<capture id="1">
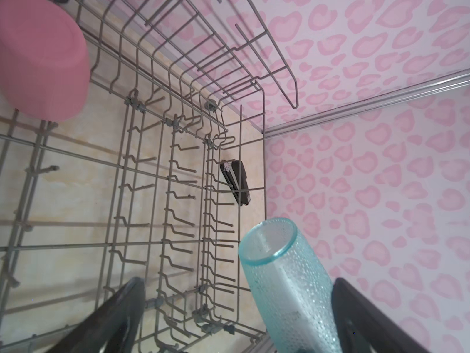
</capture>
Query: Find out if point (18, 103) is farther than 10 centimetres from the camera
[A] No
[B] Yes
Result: B
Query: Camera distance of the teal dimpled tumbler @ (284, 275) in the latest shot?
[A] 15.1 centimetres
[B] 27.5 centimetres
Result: A
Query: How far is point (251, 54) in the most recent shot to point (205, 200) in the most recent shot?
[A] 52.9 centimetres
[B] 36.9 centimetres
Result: B
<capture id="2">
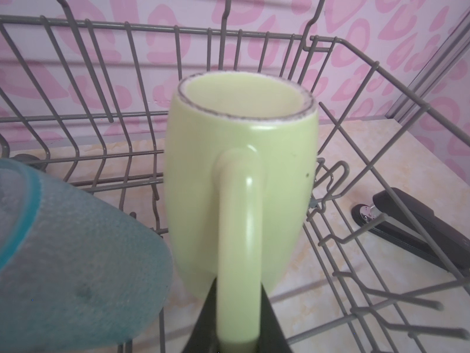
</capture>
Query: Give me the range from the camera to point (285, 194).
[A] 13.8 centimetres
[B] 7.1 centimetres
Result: B
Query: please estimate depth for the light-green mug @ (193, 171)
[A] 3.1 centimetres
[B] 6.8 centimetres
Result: B
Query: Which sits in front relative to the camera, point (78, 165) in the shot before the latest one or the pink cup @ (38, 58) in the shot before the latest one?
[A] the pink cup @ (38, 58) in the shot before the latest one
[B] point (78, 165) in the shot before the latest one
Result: A
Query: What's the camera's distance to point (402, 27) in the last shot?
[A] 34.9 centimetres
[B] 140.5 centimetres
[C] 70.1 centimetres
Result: A
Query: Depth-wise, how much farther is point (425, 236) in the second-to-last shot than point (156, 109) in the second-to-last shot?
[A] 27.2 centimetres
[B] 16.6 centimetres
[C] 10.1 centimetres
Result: B
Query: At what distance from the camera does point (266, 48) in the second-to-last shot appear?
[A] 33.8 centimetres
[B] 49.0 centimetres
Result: B
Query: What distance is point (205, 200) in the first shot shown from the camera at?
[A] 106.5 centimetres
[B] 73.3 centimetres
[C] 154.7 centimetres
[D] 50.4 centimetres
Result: D
